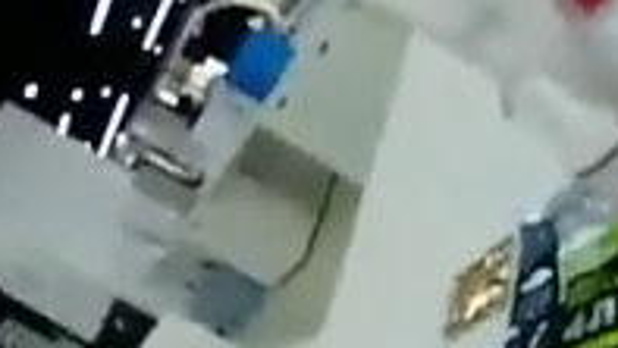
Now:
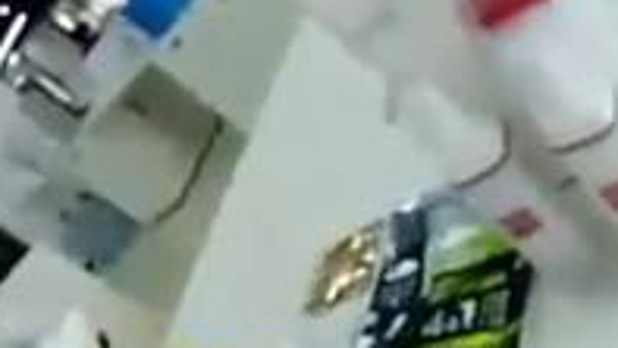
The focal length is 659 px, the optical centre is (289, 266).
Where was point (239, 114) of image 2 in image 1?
[354, 165]
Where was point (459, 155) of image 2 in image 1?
[579, 140]
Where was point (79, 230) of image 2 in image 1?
[206, 297]
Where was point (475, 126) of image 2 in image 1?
[590, 109]
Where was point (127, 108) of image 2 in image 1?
[241, 173]
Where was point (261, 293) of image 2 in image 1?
[398, 325]
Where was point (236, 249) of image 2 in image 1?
[368, 288]
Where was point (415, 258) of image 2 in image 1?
[548, 266]
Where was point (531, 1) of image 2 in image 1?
out of view
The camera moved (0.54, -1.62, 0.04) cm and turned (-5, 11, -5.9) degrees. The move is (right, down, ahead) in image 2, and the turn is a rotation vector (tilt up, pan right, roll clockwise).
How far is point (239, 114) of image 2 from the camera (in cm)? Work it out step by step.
Match in image 1: (354, 165)
Lens distortion: small
Corrected for the turn = (354, 165) rotated by (5, -11, 5.9) degrees = (240, 106)
Parallax in y = 106 - 114 = -8 px, too small to triangulate
Depth by eye ≈ 317.6 cm
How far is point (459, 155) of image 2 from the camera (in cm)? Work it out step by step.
Match in image 1: (579, 140)
Lens distortion: too large to triangulate
Depth by eye ≈ 24.1 cm
